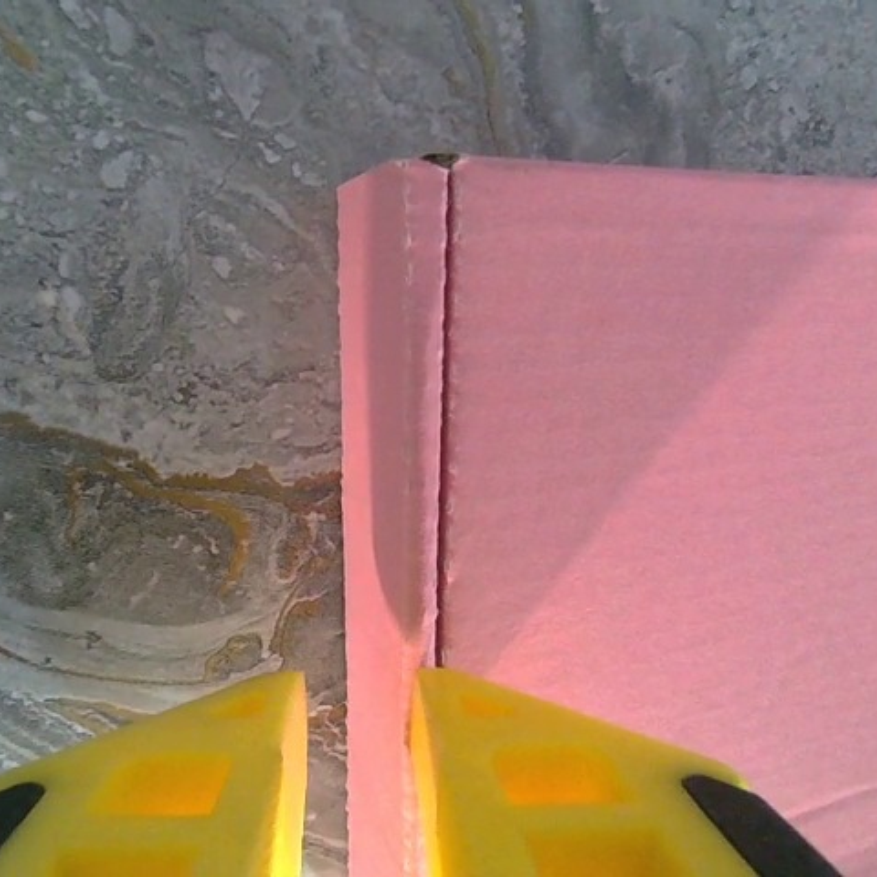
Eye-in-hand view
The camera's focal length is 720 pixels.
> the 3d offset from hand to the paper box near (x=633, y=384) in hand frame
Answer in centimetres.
3.9cm right, 3.5cm up and 2.6cm forward
